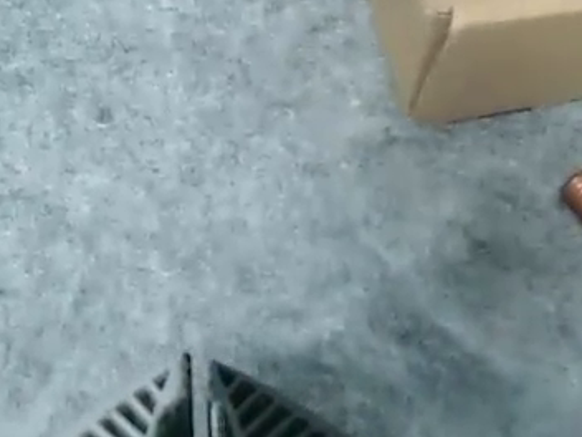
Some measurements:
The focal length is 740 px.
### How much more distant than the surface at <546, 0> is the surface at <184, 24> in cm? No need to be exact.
It's 4 cm farther away.

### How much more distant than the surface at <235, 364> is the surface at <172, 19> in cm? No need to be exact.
It's 4 cm farther away.

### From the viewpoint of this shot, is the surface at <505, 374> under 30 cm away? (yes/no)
yes

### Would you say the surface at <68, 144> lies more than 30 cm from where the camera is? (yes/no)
no

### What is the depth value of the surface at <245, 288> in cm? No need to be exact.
I'd estimate 17 cm.

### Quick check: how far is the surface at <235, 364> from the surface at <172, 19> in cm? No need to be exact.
Close to 9 cm.

